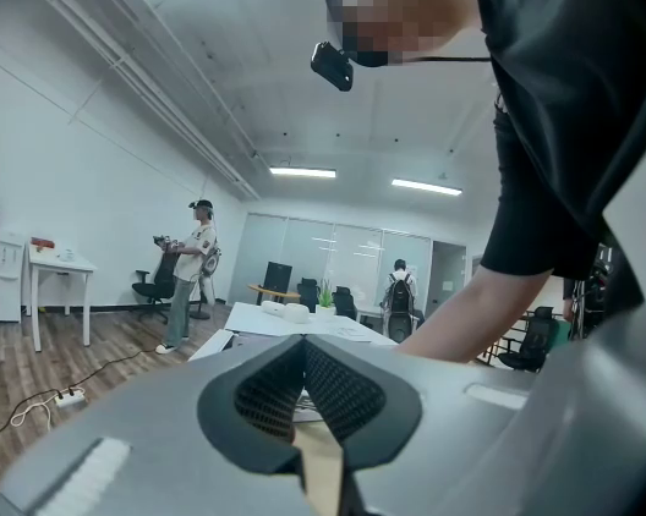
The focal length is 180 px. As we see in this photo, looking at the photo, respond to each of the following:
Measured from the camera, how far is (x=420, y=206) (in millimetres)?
4315

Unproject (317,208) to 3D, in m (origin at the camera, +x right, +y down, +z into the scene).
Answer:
(-0.133, -1.267, 4.582)

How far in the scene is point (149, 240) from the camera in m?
2.217

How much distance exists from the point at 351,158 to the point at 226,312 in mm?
4605

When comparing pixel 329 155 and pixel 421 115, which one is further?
pixel 329 155

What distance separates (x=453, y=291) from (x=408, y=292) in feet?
8.935

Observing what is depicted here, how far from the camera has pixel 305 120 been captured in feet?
9.952

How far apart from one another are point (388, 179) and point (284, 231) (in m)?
3.050

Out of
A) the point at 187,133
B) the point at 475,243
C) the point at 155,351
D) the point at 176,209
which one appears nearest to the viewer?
the point at 155,351

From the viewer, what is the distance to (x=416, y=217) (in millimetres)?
4288

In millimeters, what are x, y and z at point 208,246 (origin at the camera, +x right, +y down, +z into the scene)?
(-1388, -133, 1994)

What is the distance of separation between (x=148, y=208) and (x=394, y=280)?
12.931 ft

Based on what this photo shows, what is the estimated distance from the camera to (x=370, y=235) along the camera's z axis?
434.0 centimetres

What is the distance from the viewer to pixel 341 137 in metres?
3.371

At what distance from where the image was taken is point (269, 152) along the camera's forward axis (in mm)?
4051

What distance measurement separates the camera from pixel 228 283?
444.1cm

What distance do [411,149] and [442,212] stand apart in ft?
6.052

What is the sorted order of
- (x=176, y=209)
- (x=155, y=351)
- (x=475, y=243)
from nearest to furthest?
(x=155, y=351) → (x=176, y=209) → (x=475, y=243)

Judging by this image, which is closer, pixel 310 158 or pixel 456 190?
pixel 456 190

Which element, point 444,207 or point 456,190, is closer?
point 456,190

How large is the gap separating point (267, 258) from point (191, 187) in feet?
7.769

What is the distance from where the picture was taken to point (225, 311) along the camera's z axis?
12.538 feet

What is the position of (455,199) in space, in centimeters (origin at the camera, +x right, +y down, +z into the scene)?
(355.0, -149.9, 422.7)
